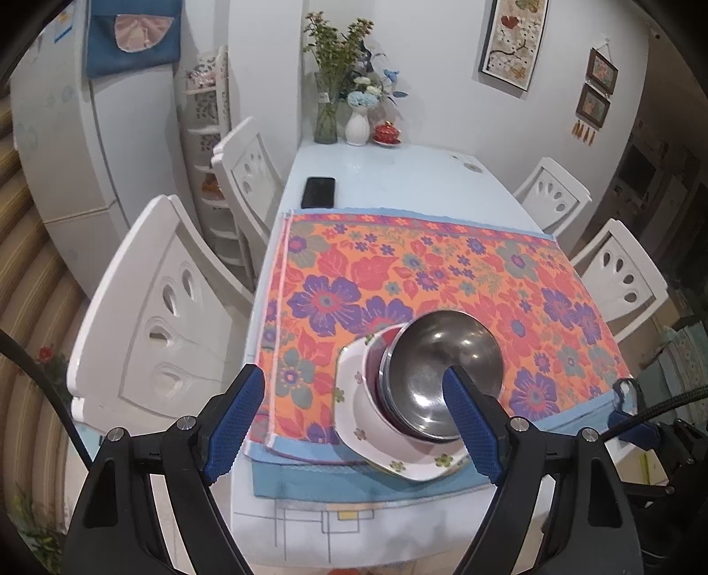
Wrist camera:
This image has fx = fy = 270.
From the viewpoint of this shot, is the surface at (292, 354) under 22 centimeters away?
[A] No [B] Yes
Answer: A
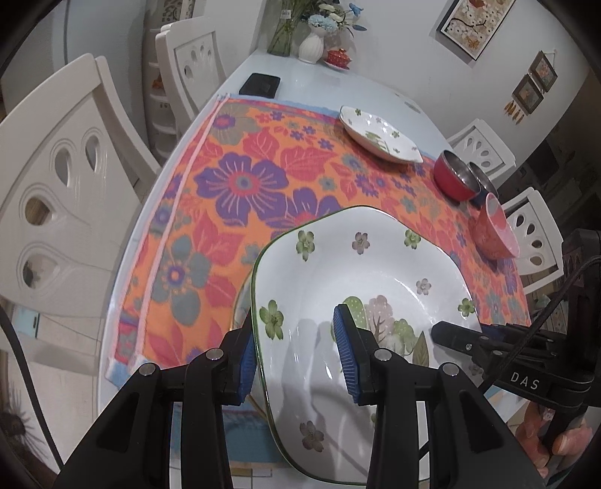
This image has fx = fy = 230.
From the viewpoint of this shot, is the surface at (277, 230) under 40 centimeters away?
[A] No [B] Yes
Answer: B
